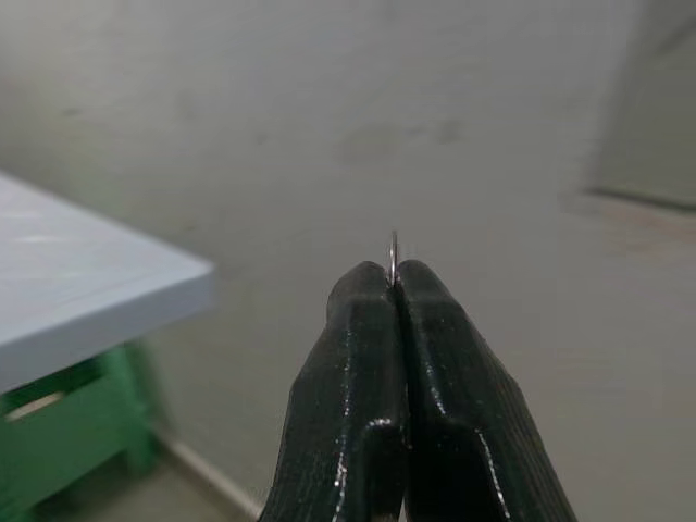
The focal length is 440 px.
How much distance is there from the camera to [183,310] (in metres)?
0.455

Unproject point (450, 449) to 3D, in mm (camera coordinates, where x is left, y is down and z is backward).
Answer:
(-14, 25, -58)

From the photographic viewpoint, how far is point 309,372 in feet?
0.217

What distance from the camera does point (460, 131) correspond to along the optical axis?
1.485ft

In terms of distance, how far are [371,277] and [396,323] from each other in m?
0.015

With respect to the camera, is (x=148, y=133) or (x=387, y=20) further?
(x=148, y=133)

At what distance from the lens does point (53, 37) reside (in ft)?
2.942

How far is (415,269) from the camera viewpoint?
91 mm

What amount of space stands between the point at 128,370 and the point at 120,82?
0.602 meters

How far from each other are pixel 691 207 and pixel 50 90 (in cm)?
113.3

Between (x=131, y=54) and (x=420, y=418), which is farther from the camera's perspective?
(x=131, y=54)

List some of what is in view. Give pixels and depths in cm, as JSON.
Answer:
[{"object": "green crate", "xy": [77, 435], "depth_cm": 92.0}]

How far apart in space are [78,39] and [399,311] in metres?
1.035

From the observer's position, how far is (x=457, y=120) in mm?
451

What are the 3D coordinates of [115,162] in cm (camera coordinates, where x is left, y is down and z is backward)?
(46.0, -18.8, -88.7)

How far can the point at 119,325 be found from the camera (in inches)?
15.68

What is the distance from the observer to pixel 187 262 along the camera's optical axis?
18.61 inches

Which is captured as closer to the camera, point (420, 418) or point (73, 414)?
point (420, 418)
